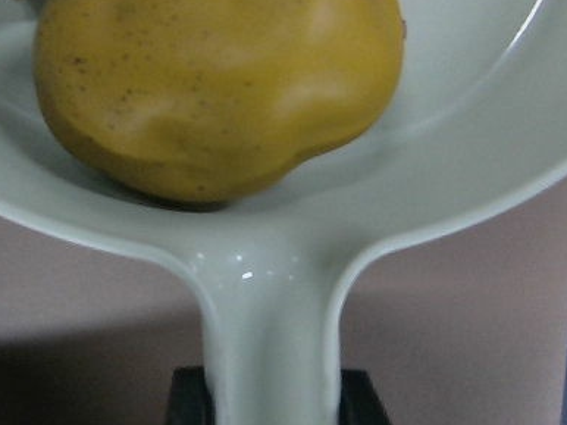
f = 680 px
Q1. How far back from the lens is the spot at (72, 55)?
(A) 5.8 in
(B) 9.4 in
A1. (A) 5.8 in

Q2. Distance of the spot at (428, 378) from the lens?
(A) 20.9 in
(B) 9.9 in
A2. (B) 9.9 in

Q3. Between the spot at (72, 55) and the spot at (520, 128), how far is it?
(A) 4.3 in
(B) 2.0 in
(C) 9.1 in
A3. (A) 4.3 in

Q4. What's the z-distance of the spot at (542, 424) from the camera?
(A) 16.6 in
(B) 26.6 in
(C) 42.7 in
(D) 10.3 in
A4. (D) 10.3 in

